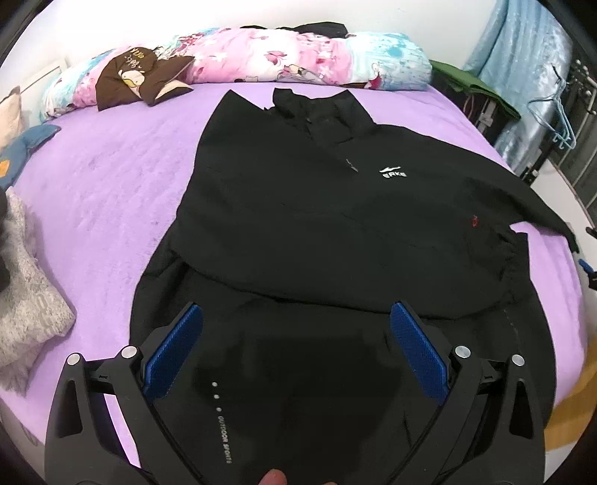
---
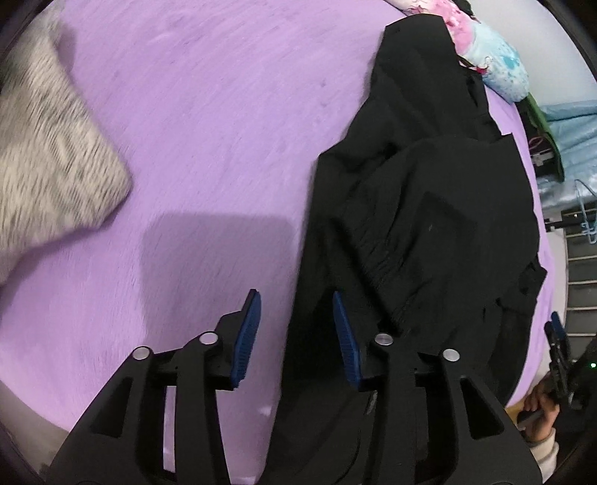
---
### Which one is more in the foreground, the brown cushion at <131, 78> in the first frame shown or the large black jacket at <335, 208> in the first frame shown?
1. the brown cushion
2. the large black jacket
2

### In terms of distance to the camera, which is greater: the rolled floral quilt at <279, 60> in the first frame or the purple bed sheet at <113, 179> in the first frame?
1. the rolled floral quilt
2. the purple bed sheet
1

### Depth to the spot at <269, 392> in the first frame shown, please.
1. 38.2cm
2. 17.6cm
2

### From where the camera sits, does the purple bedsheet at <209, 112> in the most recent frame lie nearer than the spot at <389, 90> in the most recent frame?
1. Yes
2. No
1

